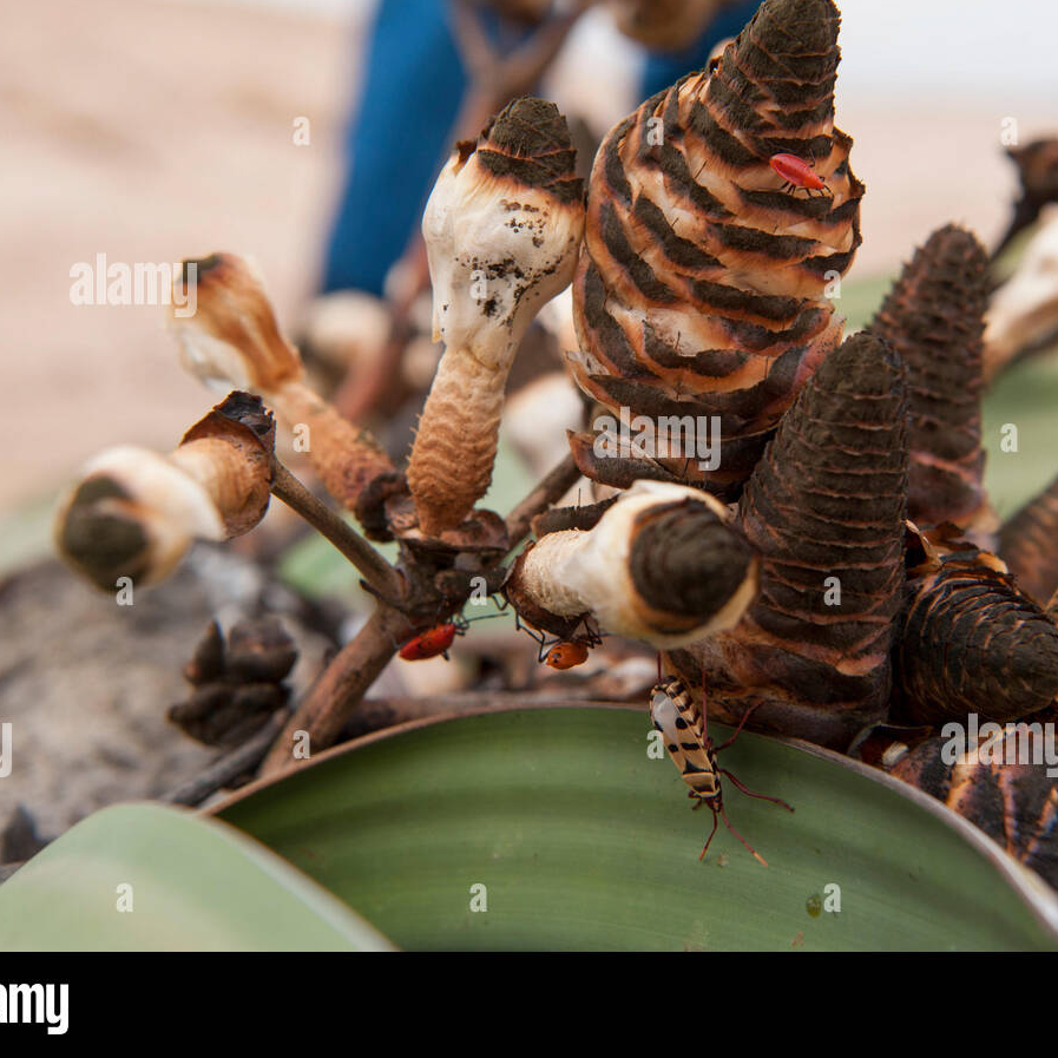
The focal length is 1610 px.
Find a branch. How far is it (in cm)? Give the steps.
Pixel: (339, 689)
Edges: (268, 775), (401, 613)
Apparent span = √((401 - 268)² + (775 - 613)²) = 210 px
True span ≈ 2.8 cm
Distance = focal length · true span / apparent span = 1610 · 2.8 / 210 = 21.5 cm
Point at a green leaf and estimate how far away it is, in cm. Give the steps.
Pixel: (636, 848)
Edges: (225, 806), (1053, 898)
Apparent span = √((1053 - 225)² + (898 - 806)²) = 833 px
True span ≈ 10.3 cm
Distance = focal length · true span / apparent span = 1610 · 10.3 / 833 = 19.9 cm
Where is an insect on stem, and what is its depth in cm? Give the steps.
Pixel: (701, 755)
Edges: (665, 682), (763, 865)
Apparent span = √((763 - 665)² + (865 - 682)²) = 208 px
True span ≈ 2.4 cm
Distance = focal length · true span / apparent span = 1610 · 2.4 / 208 = 18.6 cm
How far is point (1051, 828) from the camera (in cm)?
17.9
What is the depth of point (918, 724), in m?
0.198
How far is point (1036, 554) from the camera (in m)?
0.231
